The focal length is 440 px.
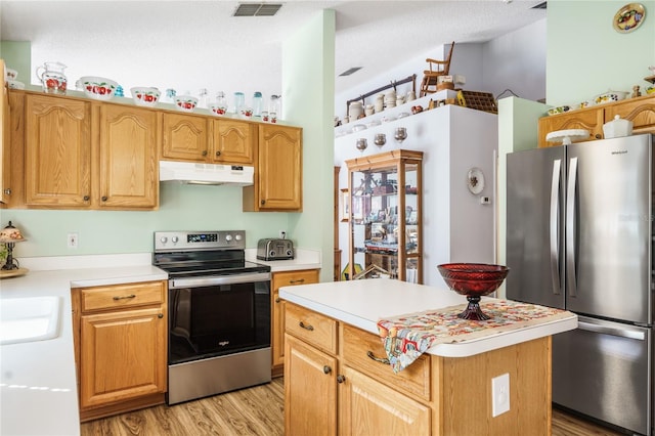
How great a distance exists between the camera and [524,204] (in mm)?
3062

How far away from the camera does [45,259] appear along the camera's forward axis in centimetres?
310

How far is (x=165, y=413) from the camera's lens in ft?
9.41

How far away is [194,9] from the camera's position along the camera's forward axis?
3.33 meters

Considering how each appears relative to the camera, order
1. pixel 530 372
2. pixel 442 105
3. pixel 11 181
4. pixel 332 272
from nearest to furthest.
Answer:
1. pixel 530 372
2. pixel 11 181
3. pixel 332 272
4. pixel 442 105

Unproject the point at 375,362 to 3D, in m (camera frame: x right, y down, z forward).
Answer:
(0.17, 0.52, 1.58)

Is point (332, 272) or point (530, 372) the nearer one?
point (530, 372)

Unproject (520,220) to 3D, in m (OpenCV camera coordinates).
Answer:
(1.36, 0.02, 3.08)

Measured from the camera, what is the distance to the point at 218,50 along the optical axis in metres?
4.30

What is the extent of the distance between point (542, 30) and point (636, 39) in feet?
5.48

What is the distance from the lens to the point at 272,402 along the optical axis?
9.90 ft

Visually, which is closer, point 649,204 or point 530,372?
point 530,372

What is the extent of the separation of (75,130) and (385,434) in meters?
2.74

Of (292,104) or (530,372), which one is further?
(292,104)

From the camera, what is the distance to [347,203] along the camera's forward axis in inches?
215

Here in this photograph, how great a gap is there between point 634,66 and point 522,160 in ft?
3.68

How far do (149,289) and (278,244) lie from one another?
3.92ft

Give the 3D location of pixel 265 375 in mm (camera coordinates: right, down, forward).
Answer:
(-470, 1192, 3328)

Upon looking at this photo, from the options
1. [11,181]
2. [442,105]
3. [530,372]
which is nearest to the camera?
[530,372]

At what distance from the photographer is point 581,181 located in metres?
2.73

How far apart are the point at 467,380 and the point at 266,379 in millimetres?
2265

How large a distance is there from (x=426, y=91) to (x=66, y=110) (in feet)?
11.6

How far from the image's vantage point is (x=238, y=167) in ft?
11.4
